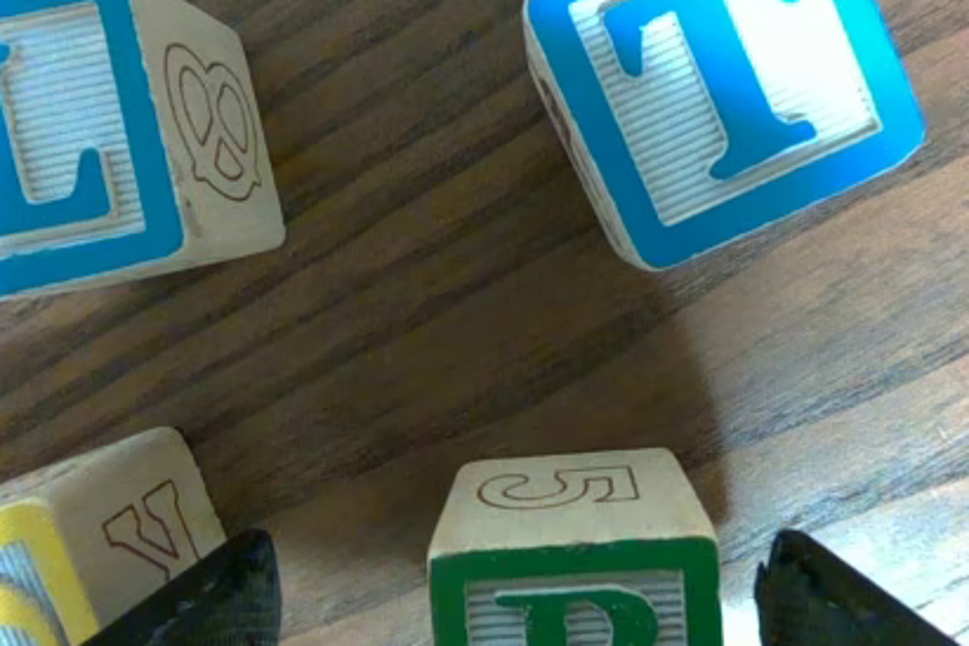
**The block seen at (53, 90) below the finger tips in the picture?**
no

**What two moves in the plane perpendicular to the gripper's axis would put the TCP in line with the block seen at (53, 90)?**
left 1.7 in and up 2.3 in

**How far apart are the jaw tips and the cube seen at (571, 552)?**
0.8 in

